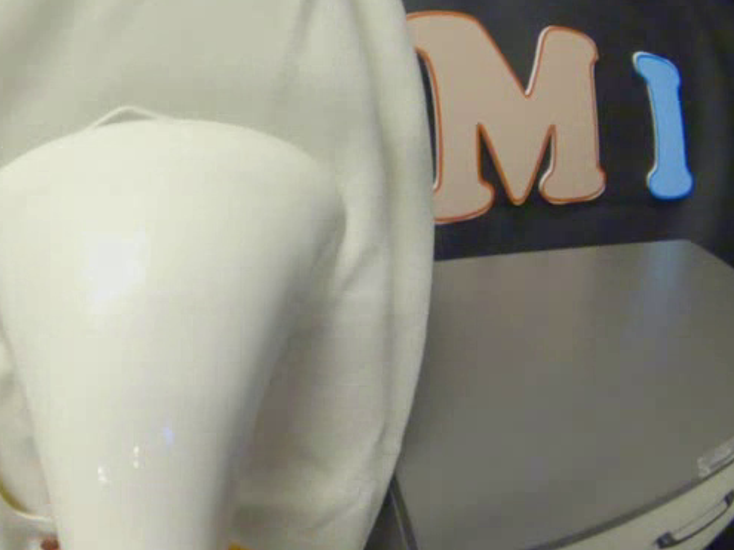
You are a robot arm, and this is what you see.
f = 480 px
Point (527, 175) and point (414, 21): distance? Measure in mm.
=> Looks like 288 millimetres.
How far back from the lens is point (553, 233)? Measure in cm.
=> Estimated at 74.2 centimetres.
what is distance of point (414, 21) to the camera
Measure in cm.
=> That's 54.2 centimetres.
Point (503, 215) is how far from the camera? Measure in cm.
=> The depth is 70.2 centimetres.
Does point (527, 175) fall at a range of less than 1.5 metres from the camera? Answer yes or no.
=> yes
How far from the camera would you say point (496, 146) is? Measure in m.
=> 0.646 metres or so.
